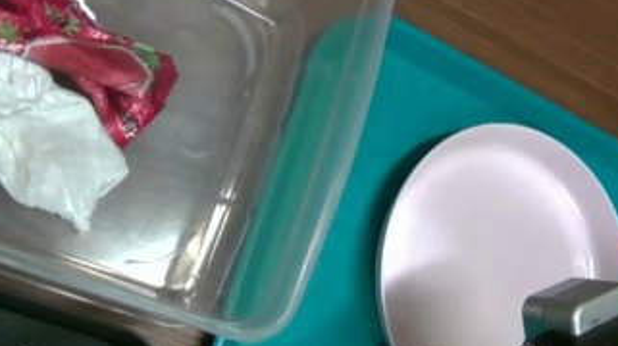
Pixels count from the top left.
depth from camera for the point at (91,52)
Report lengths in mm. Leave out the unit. 269
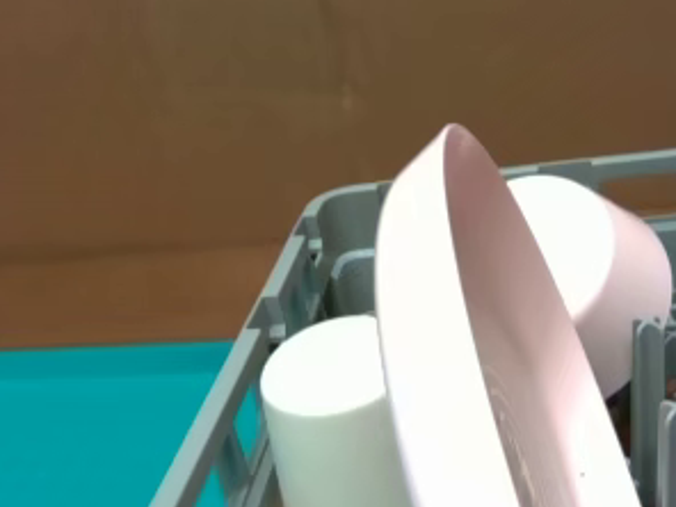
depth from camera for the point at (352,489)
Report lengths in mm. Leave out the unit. 247
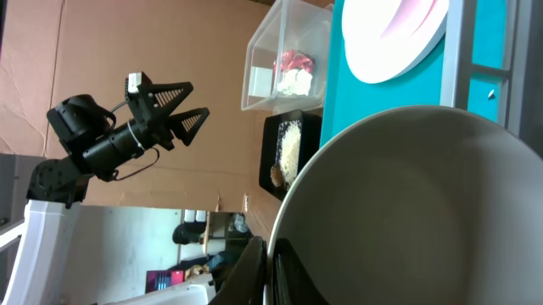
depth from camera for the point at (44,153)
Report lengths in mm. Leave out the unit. 897
